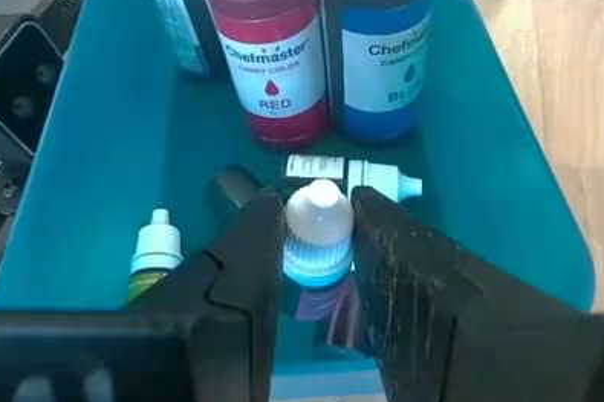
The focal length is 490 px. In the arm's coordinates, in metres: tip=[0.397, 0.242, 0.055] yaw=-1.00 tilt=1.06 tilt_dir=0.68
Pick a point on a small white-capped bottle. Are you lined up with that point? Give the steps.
Small white-capped bottle: at (317, 237)
Where the gripper would land if lowered vertically: (320, 214)
Gap right in the image ≈ 0.000 m
Gap up in the image ≈ -0.008 m
Image right, in the arm's axes = (cos(yaw), sin(yaw)) = (cos(-1.00), sin(-1.00)) = (0.540, -0.841)
Image up, in the arm's axes = (-sin(yaw), cos(yaw)) = (0.841, 0.540)
Move = gap right * image right + gap up * image up = 0.000 * (0.540, -0.841) + (-0.008) * (0.841, 0.540) = (-0.007, -0.004) m
Goal = tip + move = (0.397, 0.242) + (-0.007, -0.004) = (0.390, 0.238) m
Distance to move = sqrt((-0.007)^2 + (-0.004)^2) = 0.008 m
Lined up (within 0.02 m)? 0.008 < 0.02, so yes
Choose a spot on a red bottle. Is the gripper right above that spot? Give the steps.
Red bottle: at (265, 9)
Where the gripper would land if lowered vertically: (320, 214)
Gap right in the image ≈ -0.012 m
Gap up in the image ≈ 0.063 m
Image right, in the arm's axes = (cos(yaw), sin(yaw)) = (cos(-1.00), sin(-1.00)) = (0.540, -0.841)
Image up, in the arm's axes = (-sin(yaw), cos(yaw)) = (0.841, 0.540)
Move = gap right * image right + gap up * image up = -0.012 * (0.540, -0.841) + 0.063 * (0.841, 0.540) = (0.047, 0.044) m
Goal = tip + move = (0.397, 0.242) + (0.047, 0.044) = (0.444, 0.286) m
Distance to move = sqrt(0.047^2 + 0.044^2) = 0.064 m
Lined up (within 0.02 m)? 0.064 >= 0.02, so no
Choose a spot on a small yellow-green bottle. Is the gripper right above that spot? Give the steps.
Small yellow-green bottle: at (156, 243)
Where the gripper would land if lowered vertically: (320, 214)
Gap right in the image ≈ -0.059 m
Gap up in the image ≈ 0.021 m, after correcting for the viewing angle (in raw pixels, the point is below the landing spot)
Image right, in the arm's axes = (cos(yaw), sin(yaw)) = (cos(-1.00), sin(-1.00)) = (0.540, -0.841)
Image up, in the arm's axes = (-sin(yaw), cos(yaw)) = (0.841, 0.540)
Move = gap right * image right + gap up * image up = -0.059 * (0.540, -0.841) + 0.021 * (0.841, 0.540) = (-0.014, 0.061) m
Goal = tip + move = (0.397, 0.242) + (-0.014, 0.061) = (0.383, 0.303) m
Distance to move = sqrt((-0.014)^2 + 0.061^2) = 0.063 m
Lined up (within 0.02 m)? 0.063 >= 0.02, so no
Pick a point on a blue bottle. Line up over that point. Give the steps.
Blue bottle: at (379, 3)
Where the gripper would land if lowered vertically: (320, 214)
Gap right in the image ≈ 0.021 m
Gap up in the image ≈ 0.059 m
Image right, in the arm's axes = (cos(yaw), sin(yaw)) = (cos(-1.00), sin(-1.00)) = (0.540, -0.841)
Image up, in the arm's axes = (-sin(yaw), cos(yaw)) = (0.841, 0.540)
Move = gap right * image right + gap up * image up = 0.021 * (0.540, -0.841) + 0.059 * (0.841, 0.540) = (0.061, 0.014) m
Goal = tip + move = (0.397, 0.242) + (0.061, 0.014) = (0.458, 0.256) m
Distance to move = sqrt(0.061^2 + 0.014^2) = 0.063 m
Lined up already (within 0.02 m)? 0.063 >= 0.02, so no
